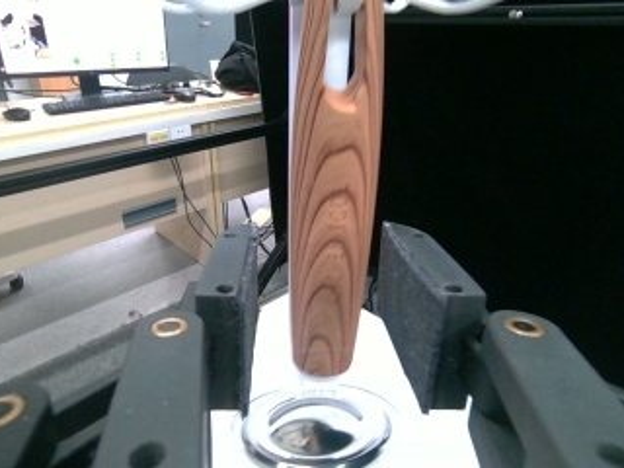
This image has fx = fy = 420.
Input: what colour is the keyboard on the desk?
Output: Black
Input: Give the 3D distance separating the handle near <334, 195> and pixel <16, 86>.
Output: 203.7 cm
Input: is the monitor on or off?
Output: The monitor is on, showing a bright screen.
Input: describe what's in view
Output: A wood-grain handle hangs between two dark gripper fingers above a white surface with a shiny round metal piece, with a computer desk in the background.
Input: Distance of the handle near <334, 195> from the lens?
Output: 9.6 cm
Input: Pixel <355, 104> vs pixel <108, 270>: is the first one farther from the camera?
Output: no
